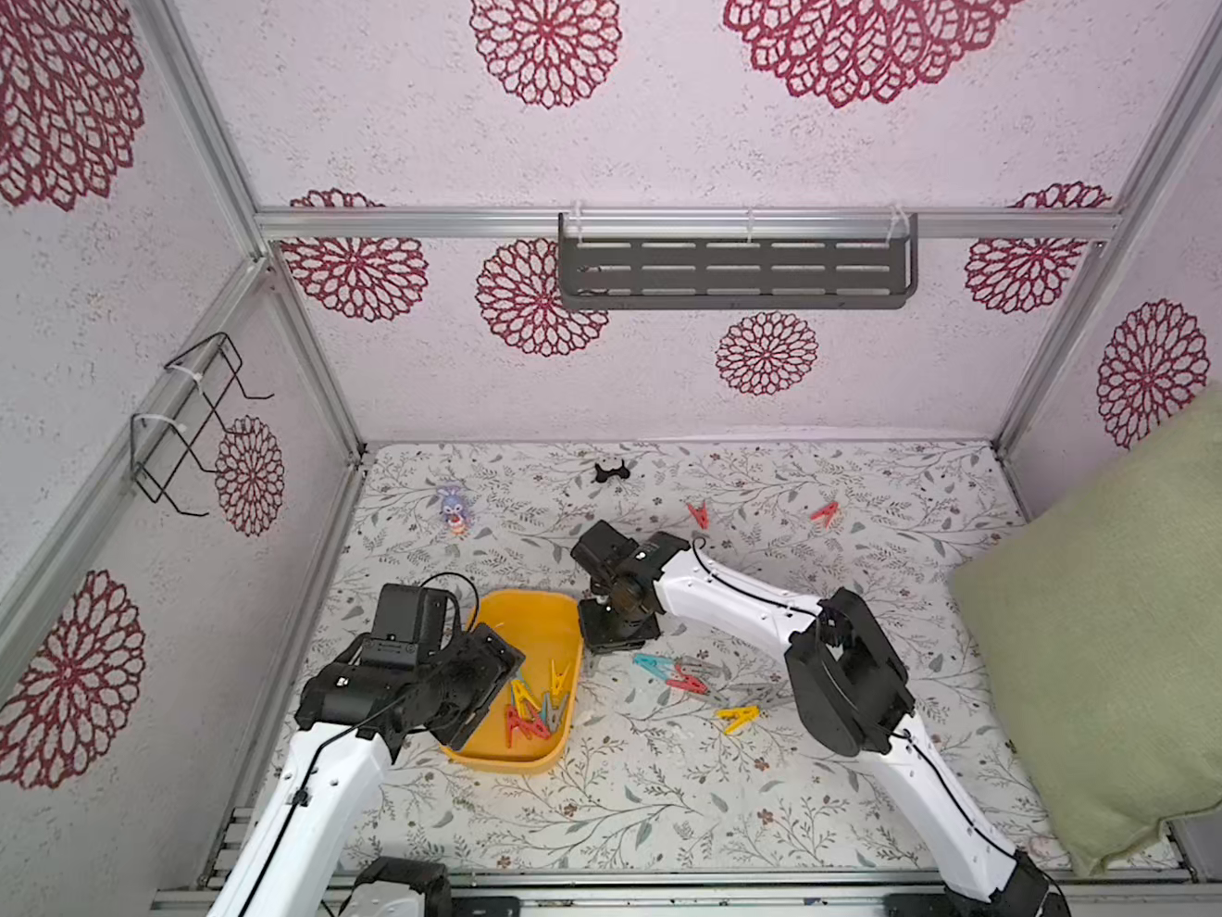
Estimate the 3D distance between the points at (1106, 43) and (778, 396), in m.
0.62
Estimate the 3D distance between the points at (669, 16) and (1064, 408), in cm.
84.5
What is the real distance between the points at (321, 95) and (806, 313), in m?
0.72
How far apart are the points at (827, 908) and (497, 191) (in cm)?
98.6
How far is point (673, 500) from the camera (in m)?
1.16
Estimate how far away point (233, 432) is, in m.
0.94
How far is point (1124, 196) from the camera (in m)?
0.94
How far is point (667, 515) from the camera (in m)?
1.14
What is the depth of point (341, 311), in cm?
106.7
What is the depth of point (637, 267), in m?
0.95
